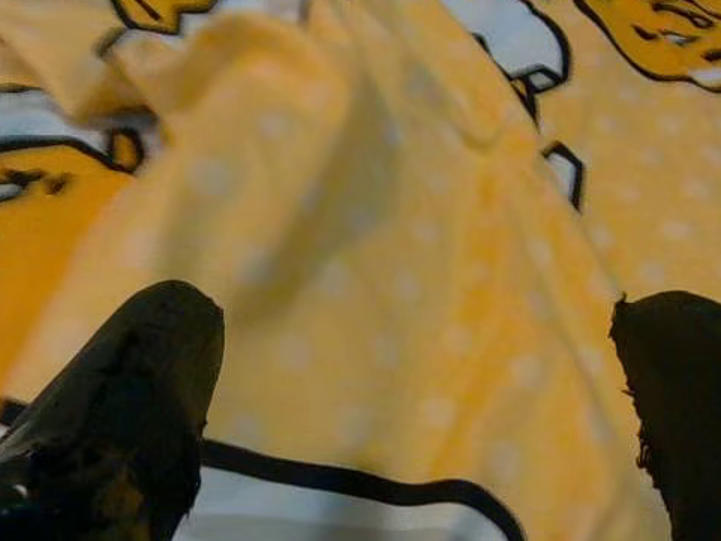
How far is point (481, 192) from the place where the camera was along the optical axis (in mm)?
237

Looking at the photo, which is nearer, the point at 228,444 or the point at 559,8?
the point at 228,444

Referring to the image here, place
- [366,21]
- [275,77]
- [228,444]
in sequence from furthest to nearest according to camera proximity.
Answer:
1. [366,21]
2. [275,77]
3. [228,444]

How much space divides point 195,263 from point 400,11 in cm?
18.1

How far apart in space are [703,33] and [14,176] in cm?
35.7

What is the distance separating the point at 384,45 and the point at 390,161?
6.0 centimetres

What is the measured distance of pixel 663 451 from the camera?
0.087 meters

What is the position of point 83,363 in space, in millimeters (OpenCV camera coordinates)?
(-33, 11, 73)

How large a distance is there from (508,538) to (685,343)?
0.096m

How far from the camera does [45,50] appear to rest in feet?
0.853

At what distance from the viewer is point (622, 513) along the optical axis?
168mm

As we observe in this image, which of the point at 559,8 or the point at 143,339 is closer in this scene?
the point at 143,339

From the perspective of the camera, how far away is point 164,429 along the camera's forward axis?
0.243 ft

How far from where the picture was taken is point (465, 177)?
9.40 inches

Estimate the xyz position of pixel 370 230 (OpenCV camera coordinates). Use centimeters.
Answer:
(0.3, -1.3, 19.8)

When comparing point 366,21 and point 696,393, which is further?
point 366,21

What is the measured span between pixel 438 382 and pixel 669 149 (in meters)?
0.172

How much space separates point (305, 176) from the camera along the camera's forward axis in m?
0.180

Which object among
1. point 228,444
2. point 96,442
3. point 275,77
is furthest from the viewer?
point 275,77

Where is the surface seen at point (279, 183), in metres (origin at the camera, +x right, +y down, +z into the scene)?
(-0.023, -0.025, 0.175)

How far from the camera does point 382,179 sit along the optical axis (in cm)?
21.0

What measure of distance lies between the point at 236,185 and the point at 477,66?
15.6 cm

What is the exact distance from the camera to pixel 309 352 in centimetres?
16.7
